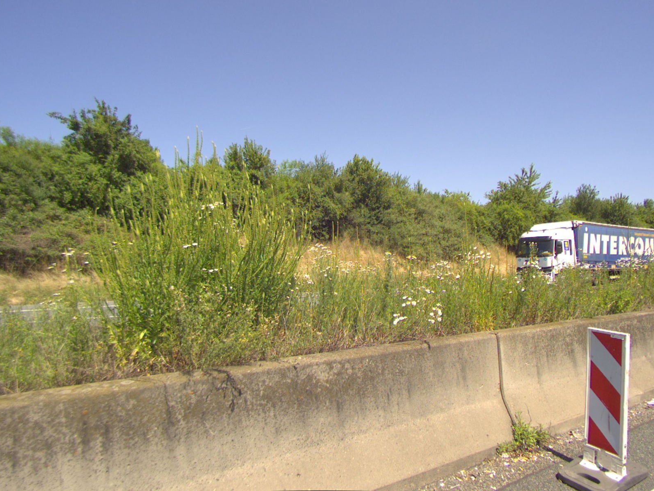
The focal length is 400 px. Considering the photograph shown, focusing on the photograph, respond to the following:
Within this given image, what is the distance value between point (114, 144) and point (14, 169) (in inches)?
211

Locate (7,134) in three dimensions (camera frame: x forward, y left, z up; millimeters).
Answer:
(24306, 19385, 6434)

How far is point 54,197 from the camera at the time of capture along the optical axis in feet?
75.6

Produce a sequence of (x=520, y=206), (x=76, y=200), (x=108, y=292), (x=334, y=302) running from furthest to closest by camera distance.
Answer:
1. (x=520, y=206)
2. (x=76, y=200)
3. (x=334, y=302)
4. (x=108, y=292)

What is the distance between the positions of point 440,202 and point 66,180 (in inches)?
1236

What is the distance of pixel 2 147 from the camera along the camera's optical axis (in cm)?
2363

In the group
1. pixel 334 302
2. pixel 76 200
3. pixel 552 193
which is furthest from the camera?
pixel 552 193

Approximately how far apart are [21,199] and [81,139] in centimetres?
548

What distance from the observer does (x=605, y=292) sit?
212 inches

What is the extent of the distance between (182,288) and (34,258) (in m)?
21.4

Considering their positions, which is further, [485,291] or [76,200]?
[76,200]

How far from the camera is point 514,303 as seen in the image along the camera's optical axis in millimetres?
4290

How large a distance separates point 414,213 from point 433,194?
5.86m

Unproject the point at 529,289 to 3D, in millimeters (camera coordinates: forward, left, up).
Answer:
(4264, -2135, -443)

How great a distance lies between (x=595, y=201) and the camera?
178 feet

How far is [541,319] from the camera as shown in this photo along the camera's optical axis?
4.08 m

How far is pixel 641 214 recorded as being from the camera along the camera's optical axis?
207 ft

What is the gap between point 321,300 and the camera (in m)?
3.39

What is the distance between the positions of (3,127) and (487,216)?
4053 cm

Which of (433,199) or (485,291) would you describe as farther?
(433,199)

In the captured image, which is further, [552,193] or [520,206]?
[552,193]

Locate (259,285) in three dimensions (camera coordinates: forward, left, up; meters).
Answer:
(2.94, 0.49, -0.28)

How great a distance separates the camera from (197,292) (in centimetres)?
280
